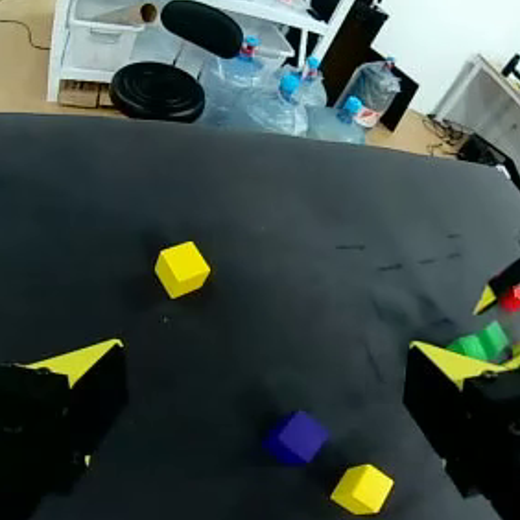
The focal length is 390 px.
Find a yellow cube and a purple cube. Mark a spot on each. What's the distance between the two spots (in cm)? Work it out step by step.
Yellow cube: pixel (183, 270), depth ~ 29.0 cm
Purple cube: pixel (294, 441), depth ~ 23.0 cm
Offset across the image ~ 13.9 cm
Depth offset = 29.0 - 23.0 = 6.0 cm
Total distance = sqrt(offset across the image**2 + depth offset**2) = sqrt(13.9**2 + 6.0**2) = 15.1 cm
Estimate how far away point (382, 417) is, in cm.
29.7
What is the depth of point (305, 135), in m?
1.369
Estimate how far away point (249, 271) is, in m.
0.351
